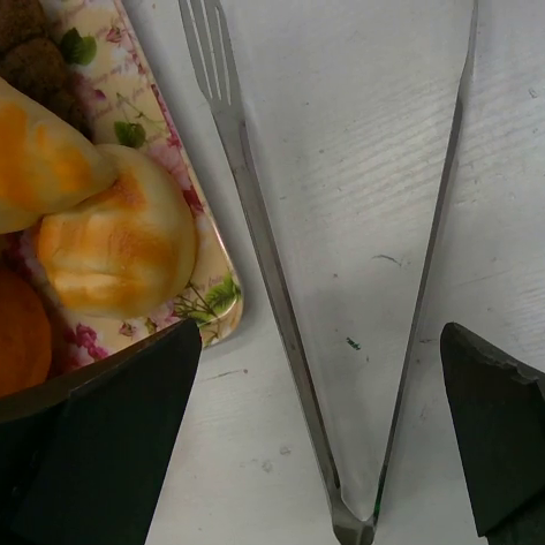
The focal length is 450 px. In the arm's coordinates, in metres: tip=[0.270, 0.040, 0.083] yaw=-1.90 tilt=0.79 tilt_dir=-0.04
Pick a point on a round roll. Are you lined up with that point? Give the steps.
Round roll: pixel (113, 247)
Spot straight below the gripper: (365, 298)
Offset right in the image ≈ -0.098 m
Offset up in the image ≈ 0.026 m
Image right, in the arm's axes = (cos(yaw), sin(yaw)) = (cos(-1.90), sin(-1.90)) = (-0.323, -0.946)
Image up, in the arm's axes = (-sin(yaw), cos(yaw)) = (0.946, -0.323)
Move = offset right × image right + offset up × image up = -0.098 × (-0.323, -0.946) + 0.026 × (0.946, -0.323) = (0.056, 0.084) m
Goal = tip + move = (0.270, 0.040) + (0.056, 0.084) = (0.326, 0.124) m
Distance to move = √(0.056² + 0.084²) = 0.101 m
Lined up (within 0.02 m)? 0.101 ≥ 0.02, so no
